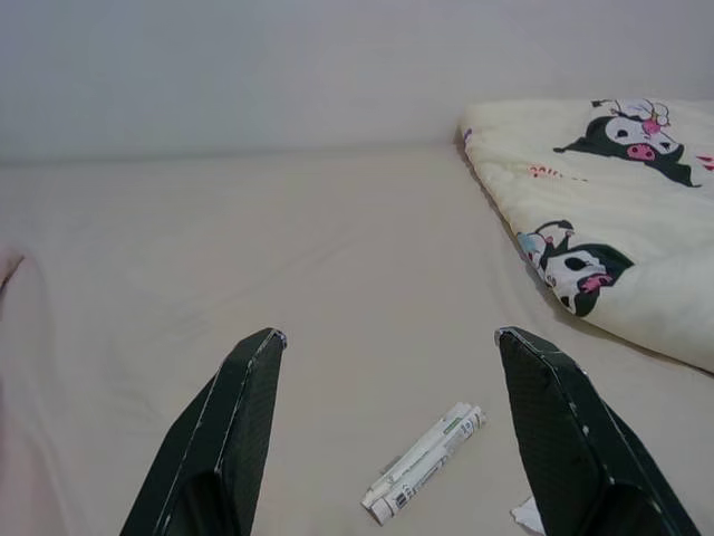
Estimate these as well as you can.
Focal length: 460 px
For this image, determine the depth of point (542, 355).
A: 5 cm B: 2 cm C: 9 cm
C
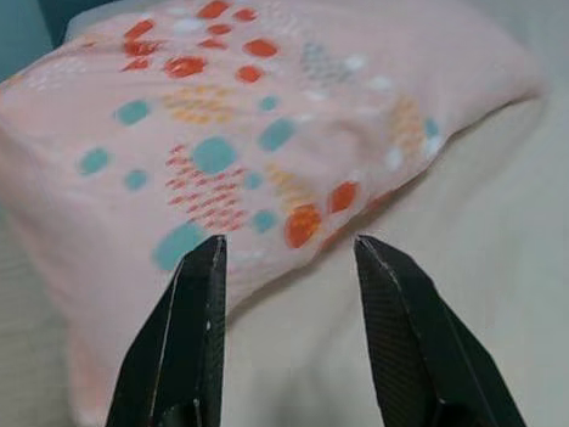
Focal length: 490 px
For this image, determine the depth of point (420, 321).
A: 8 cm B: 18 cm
A
